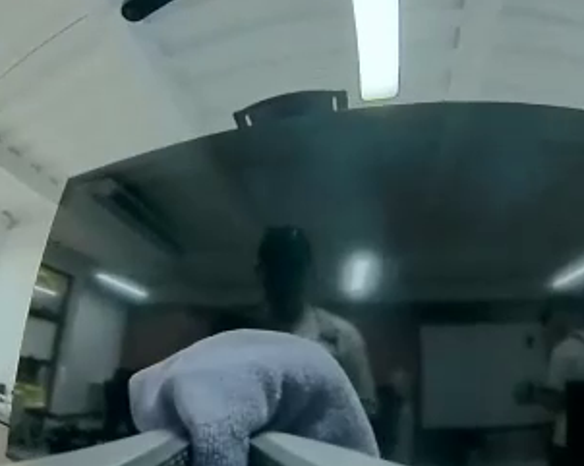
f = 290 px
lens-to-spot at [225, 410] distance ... 3 inches
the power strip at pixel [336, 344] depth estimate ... Not in view
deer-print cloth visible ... No
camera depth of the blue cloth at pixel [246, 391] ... 4 inches
